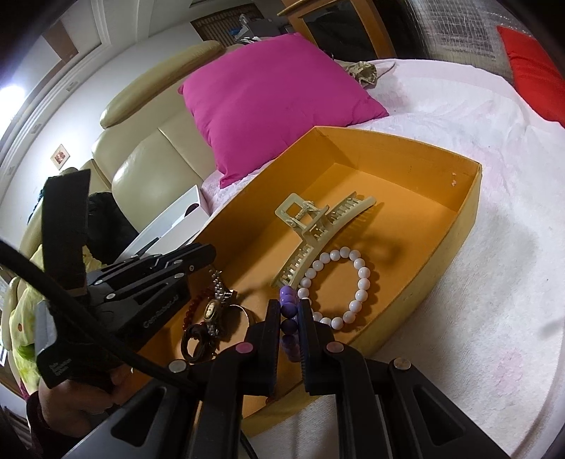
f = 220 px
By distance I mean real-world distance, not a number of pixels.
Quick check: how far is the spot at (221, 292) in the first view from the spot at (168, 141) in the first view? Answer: 46.1 cm
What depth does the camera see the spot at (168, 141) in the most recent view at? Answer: 45.5 cm
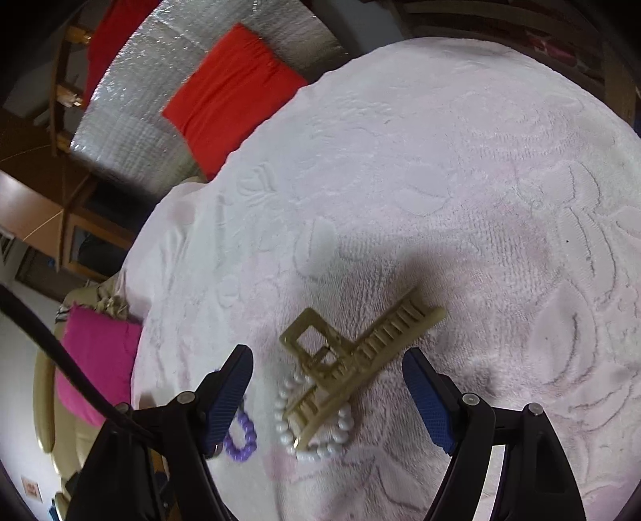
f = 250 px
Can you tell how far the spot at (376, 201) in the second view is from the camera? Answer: 18.4 cm
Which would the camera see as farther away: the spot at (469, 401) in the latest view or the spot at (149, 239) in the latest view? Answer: the spot at (149, 239) in the latest view
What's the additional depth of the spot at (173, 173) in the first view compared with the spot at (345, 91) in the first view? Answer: 11.8 cm
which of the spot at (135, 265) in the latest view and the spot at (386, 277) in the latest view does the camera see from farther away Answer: the spot at (135, 265) in the latest view
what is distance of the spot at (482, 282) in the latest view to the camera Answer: 12.0 cm
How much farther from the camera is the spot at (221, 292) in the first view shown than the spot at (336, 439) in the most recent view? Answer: 10.0 cm
